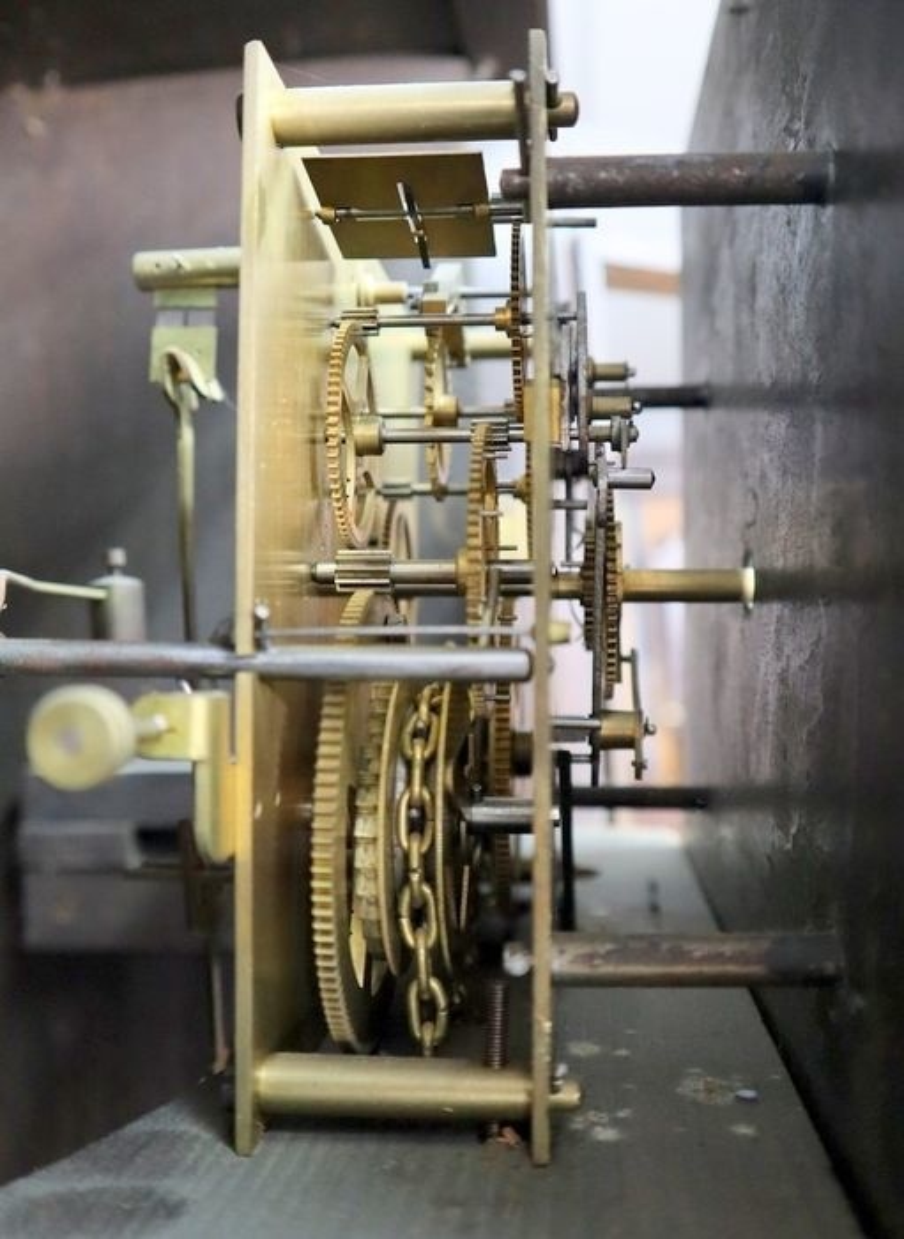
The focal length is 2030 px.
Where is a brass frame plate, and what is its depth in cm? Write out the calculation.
Location: (271, 574)
Edge pixels: (245, 1149), (262, 52)
Apparent size = √((262 − 245)² + (1149 − 52)²) = 1097 px
Real size ≈ 16.6 cm
Depth = focal length × real size / apparent size = 2030 × 16.6 / 1097 = 30.7 cm
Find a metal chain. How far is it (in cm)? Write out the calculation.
Location: (414, 871)
Edge pixels: (418, 694), (429, 1055)
Apparent size = √((429 − 418)² + (1055 − 694)²) = 361 px
Real size ≈ 5.5 cm
Depth = focal length × real size / apparent size = 2030 × 5.5 / 361 = 30.9 cm
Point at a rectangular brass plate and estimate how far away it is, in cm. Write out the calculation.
Location: (384, 197)
Edge pixels: (314, 186), (487, 216)
Apparent size = √((487 − 314)² + (216 − 186)²) = 176 px
Real size ≈ 2.9 cm
Depth = focal length × real size / apparent size = 2030 × 2.9 / 176 = 33.4 cm
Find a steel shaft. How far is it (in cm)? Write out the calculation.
Location: (685, 179)
Edge pixels: (501, 183), (834, 176)
Apparent size = √((834 − 501)² + (183 − 176)²) = 333 px
Real size ≈ 5.2 cm
Depth = focal length × real size / apparent size = 2030 × 5.2 / 333 = 31.7 cm
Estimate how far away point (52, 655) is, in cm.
29.0
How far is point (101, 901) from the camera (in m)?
0.420
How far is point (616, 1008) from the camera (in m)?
0.347
